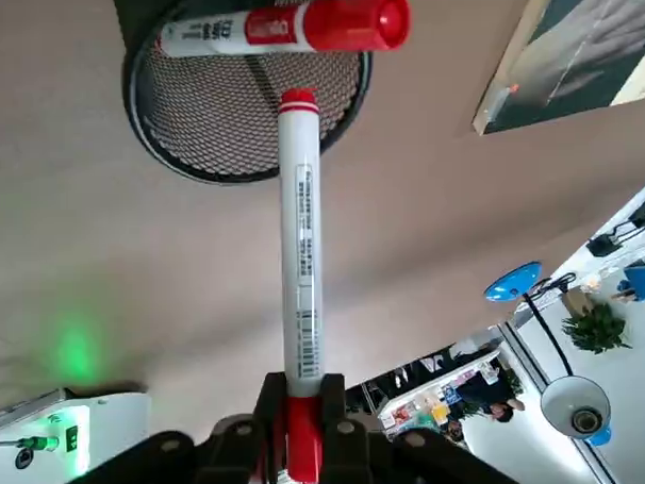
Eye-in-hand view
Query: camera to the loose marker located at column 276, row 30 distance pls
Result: 14.8 cm
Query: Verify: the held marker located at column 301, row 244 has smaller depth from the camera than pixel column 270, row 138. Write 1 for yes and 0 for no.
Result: 1
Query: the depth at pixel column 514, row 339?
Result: 127.2 cm
